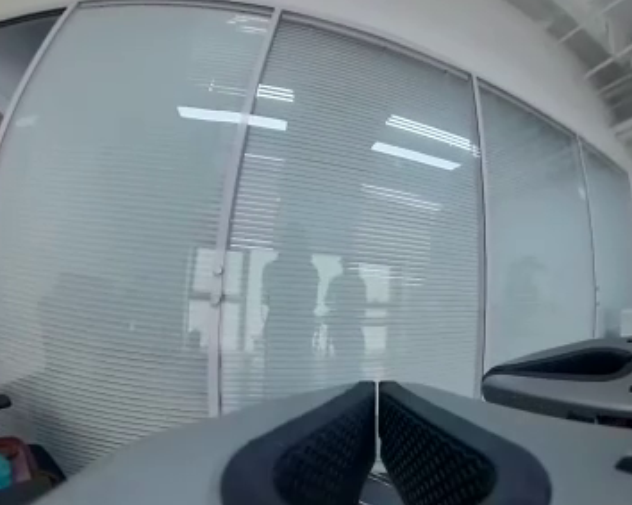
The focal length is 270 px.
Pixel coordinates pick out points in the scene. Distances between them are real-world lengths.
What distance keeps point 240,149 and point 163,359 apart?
77.0cm

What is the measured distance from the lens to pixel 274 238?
0.954 m

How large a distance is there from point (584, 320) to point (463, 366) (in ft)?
3.536

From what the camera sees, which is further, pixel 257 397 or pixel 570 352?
pixel 257 397

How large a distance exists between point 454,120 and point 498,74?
2.181 ft

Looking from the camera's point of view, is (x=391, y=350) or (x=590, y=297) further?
(x=590, y=297)

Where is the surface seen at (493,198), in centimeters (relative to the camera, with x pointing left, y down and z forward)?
(-86.6, -27.1, 112.6)

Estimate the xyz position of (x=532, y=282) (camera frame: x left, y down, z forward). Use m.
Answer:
(-1.124, 0.166, 1.117)

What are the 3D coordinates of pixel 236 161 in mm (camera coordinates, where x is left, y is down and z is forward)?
(292, -324, 955)

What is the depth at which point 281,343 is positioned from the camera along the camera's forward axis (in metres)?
0.915

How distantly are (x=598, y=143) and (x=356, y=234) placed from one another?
242.3 centimetres

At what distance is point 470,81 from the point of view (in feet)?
3.956

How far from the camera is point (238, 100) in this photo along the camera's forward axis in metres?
0.983

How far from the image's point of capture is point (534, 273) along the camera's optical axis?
1.125 m

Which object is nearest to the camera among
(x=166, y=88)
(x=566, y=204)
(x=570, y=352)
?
(x=570, y=352)

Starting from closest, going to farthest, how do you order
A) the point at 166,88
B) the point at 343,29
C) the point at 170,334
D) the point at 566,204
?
1. the point at 170,334
2. the point at 166,88
3. the point at 343,29
4. the point at 566,204

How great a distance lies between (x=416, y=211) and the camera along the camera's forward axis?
1.054 m

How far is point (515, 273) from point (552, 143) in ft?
3.402

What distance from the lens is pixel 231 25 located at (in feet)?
3.327

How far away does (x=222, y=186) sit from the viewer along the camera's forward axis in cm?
94.0

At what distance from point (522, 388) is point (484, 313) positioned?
1166mm

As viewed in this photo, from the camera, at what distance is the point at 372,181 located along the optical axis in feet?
3.406
